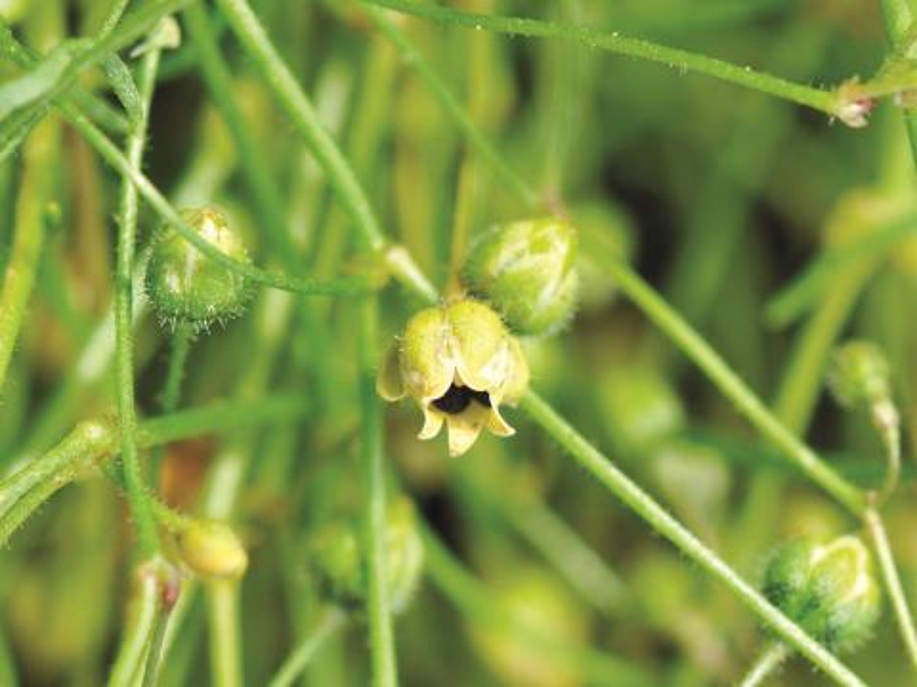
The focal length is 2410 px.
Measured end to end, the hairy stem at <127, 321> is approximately 1.7 centimetres.
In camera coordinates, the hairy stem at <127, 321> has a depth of 8.2 centimetres.
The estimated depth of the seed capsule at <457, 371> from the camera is 8.3 centimetres.
